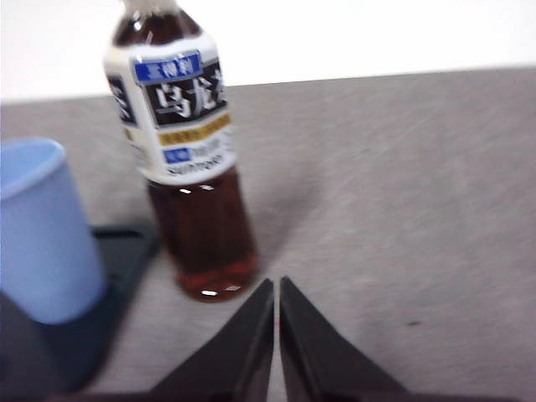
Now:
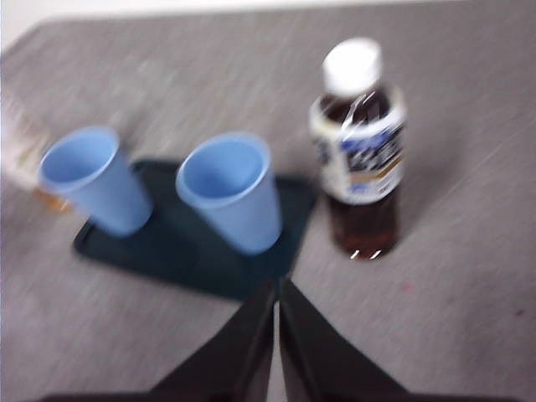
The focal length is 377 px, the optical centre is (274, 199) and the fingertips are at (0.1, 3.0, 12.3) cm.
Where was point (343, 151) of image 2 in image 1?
[141, 81]
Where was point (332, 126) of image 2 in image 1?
[123, 49]
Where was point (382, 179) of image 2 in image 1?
[206, 142]
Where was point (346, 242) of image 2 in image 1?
[191, 282]
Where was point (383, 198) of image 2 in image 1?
[216, 178]
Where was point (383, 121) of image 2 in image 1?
[190, 42]
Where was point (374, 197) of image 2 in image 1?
[203, 174]
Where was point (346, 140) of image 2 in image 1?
[140, 59]
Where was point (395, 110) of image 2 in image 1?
[205, 37]
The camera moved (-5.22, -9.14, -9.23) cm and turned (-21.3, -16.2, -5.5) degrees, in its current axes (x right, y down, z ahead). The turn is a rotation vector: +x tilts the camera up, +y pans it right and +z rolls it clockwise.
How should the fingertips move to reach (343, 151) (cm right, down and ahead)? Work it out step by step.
Match in image 1: (141, 81)
Lens distortion: small
With the camera's turn undone = (141, 81) rotated by (21.3, 16.2, 5.5) degrees = (259, -99)
Parallax in y = -99 − 151 = -250 px
Pixels from centre = -99 − 199 = -298 px
Depth = (focal length × move down − pixels from centre × move ahead) / parallax = (377 × (-9.14) − (-298) × (-9.23)) / (-250) = (-3445.78 − 2750.54) / (-250) = -6196.32 / (-250) = 24.8 cm
Right of the camera = (x − centre x) × depth / focal length = (343 − 274) × 24.8 / 377 = 4.5 cm
Down from the camera = (y − centre y) × depth / focal length = (151 − 199) × 24.8 / 377 = -3.2 cm
From the fingertips = (right, down, depth) − fingertips = (4.5, -3.2, 24.8) − (0.1, 3.0, 12.3) = (4.4, -6.2, 12.5) cm
Between the fingers? no
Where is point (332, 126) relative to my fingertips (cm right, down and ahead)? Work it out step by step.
Match in image 1: (123, 49)
Lens distortion: small
With the camera's turn undone = (123, 49) rotated by (21.3, 16.2, 5.5) degrees = (240, -144)
Parallax in y = -144 − 126 = -270 px
Pixels from centre = -144 − 199 = -343 px
Depth = (focal length × move down − pixels from centre × move ahead) / parallax = (377 × (-9.14) − (-343) × (-9.23)) / (-270) = (-3445.78 − 3165.89) / (-270) = -6611.67 / (-270) = 24.5 cm
Right of the camera = (x − centre x) × depth / focal length = (332 − 274) × 24.5 / 377 = 3.8 cm
Down from the camera = (y − centre y) × depth / focal length = (126 − 199) × 24.5 / 377 = -4.7 cm
From the fingertips = (right, down, depth) − fingertips = (3.8, -4.7, 24.5) − (0.1, 3.0, 12.3) = (3.7, -7.7, 12.2) cm
Between the fingers? no
